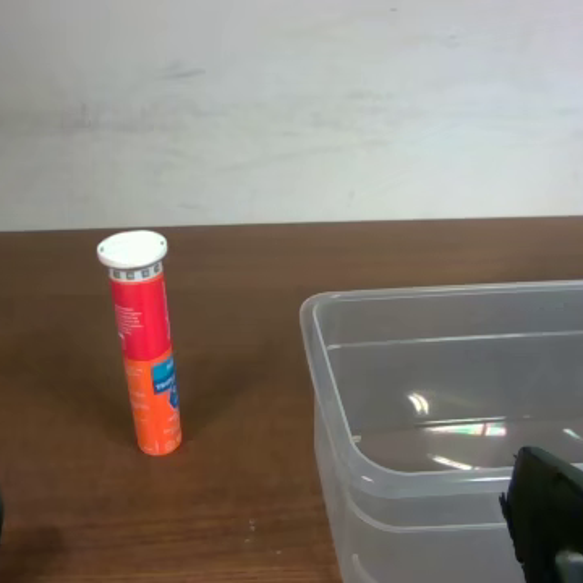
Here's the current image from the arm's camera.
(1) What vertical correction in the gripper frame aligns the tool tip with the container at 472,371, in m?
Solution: 0.114 meters down
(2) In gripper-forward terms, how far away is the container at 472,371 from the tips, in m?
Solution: 0.199 meters
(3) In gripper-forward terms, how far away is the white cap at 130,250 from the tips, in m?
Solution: 0.175 meters
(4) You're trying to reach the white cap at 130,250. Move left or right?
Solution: left
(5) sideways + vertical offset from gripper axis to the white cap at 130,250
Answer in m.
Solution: 0.064 meters left, then 0.024 meters down
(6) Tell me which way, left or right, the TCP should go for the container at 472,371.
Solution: right
